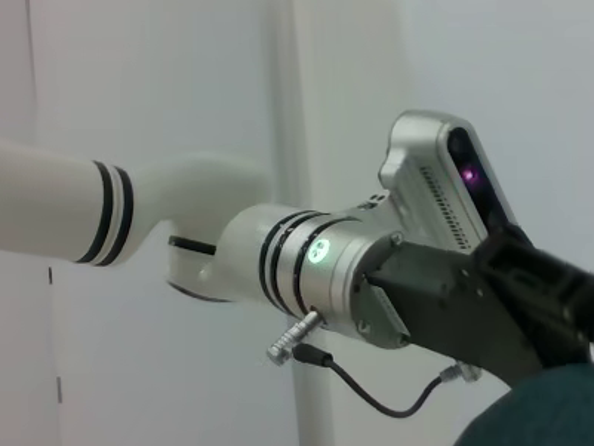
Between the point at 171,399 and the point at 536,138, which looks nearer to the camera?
the point at 536,138

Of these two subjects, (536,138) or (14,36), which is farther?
(14,36)

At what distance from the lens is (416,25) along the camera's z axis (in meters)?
1.010

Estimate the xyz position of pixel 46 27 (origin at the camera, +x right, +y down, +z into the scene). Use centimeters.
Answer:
(-36.5, -28.5, 137.6)

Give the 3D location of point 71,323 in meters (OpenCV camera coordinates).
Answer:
(-0.354, 0.160, 1.447)

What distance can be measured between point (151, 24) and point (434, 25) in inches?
21.32

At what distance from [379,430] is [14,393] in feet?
2.046

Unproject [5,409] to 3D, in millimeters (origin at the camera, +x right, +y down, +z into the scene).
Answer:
(-451, 291, 1424)

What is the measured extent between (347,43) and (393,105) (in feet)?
0.472

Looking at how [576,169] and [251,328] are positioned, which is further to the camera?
[251,328]

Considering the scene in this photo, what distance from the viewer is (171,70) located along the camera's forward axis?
1.367 meters

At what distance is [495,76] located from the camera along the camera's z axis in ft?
2.889

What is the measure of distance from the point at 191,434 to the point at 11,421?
0.278m

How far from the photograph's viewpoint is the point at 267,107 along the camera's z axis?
1359mm

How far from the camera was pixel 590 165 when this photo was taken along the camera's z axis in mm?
763

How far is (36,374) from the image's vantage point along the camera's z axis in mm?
1448

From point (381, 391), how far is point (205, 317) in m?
0.388

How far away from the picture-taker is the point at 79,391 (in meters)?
1.442

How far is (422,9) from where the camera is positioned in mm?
995

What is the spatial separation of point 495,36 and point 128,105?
661mm

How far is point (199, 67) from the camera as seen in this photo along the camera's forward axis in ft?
4.478
